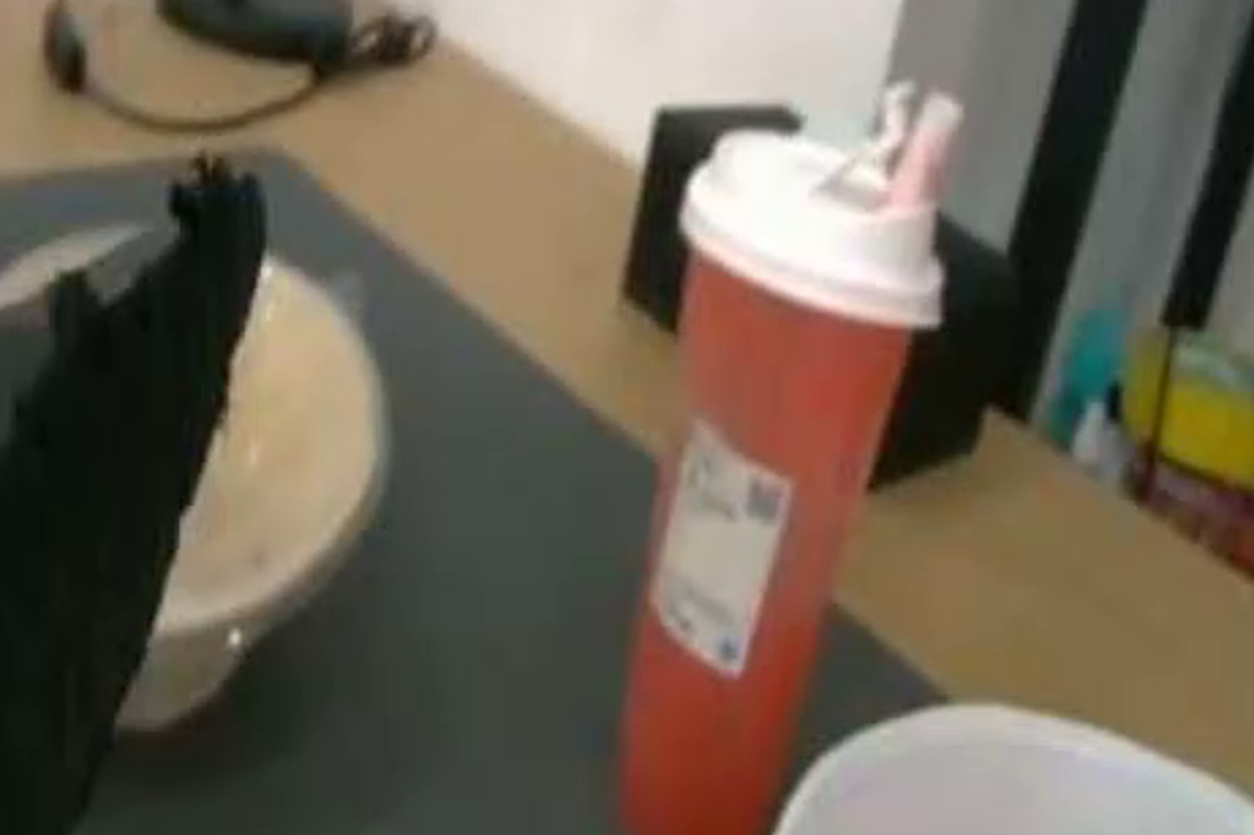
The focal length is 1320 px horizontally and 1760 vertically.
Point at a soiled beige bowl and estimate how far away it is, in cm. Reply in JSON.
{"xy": [308, 403], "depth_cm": 53.3}
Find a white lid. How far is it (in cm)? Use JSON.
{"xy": [798, 213], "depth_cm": 41.3}
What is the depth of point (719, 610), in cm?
43.7
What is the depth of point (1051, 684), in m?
0.64
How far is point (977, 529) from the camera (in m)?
0.74
